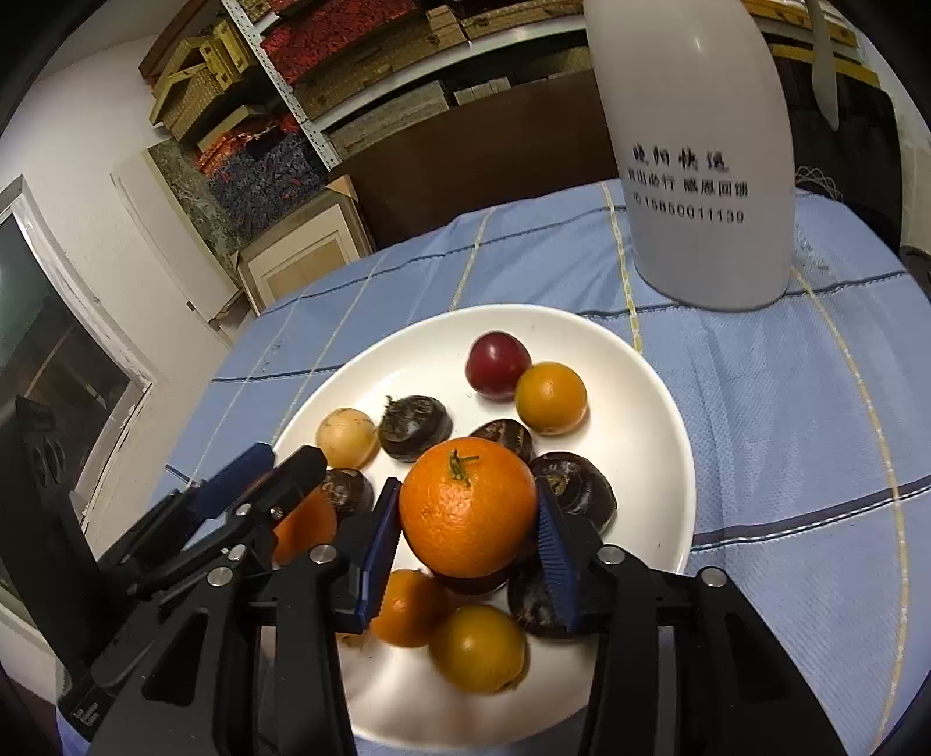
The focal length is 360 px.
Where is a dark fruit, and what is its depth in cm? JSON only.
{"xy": [496, 363], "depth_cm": 19.7}
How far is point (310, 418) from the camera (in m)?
0.25
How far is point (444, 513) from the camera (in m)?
0.10
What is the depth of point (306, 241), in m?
1.06
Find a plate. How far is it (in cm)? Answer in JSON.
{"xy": [635, 439], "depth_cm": 15.7}
